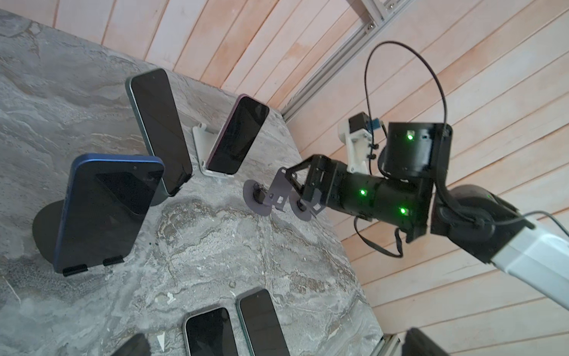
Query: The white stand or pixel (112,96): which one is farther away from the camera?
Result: The white stand.
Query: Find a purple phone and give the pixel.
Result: (237,136)
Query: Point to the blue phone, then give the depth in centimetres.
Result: (106,207), 22.6 cm
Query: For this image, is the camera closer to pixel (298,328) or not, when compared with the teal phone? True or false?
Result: False.
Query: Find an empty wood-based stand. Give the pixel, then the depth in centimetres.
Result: Empty wood-based stand not found.
